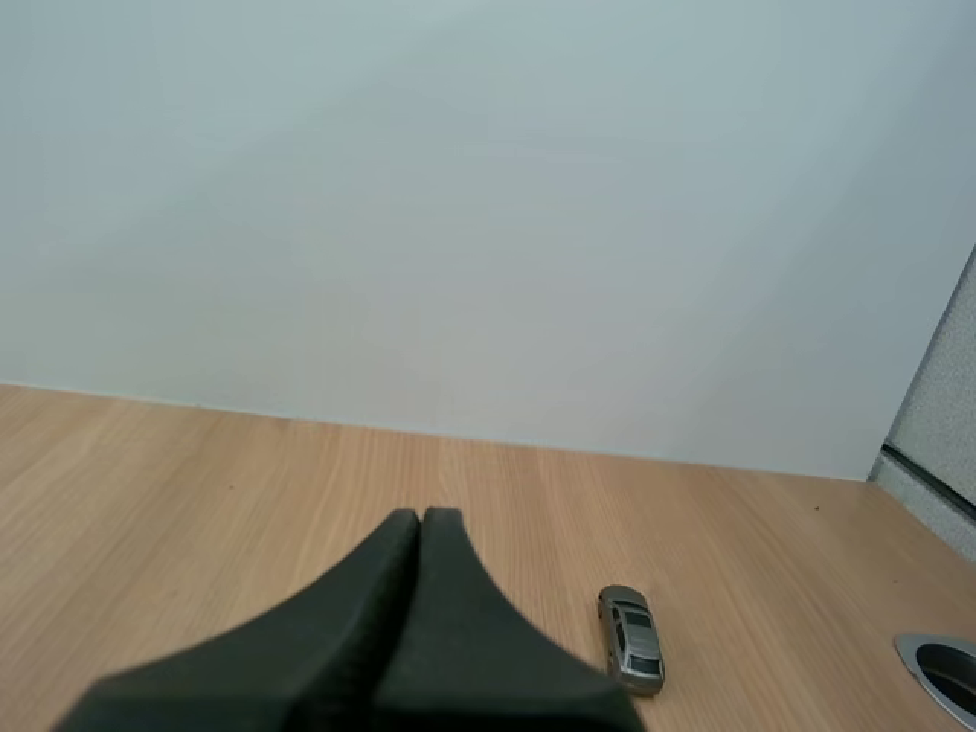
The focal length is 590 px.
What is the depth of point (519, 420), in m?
0.509
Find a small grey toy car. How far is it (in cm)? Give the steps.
Location: (632, 638)
Endpoints: (622, 587), (642, 696)
Size in pixels = sqrt((642 - 622)^2 + (696 - 587)^2) = 111 px
True size: about 6.1 cm
Depth = focal length * true size / size in pixels = 590 * 6.1 / 111 = 32.4 cm
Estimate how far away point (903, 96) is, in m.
0.421
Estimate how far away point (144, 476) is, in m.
0.393
